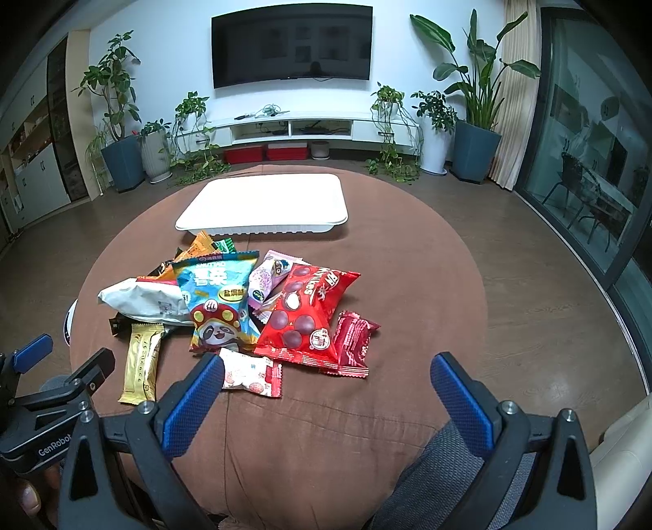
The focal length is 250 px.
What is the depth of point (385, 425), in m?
0.186
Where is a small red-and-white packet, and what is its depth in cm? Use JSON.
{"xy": [251, 373], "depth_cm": 20.6}
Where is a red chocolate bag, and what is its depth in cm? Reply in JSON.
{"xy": [308, 314], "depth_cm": 22.4}
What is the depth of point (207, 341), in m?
0.216
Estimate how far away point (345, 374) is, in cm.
21.7
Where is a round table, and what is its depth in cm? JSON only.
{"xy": [408, 261], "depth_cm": 34.7}
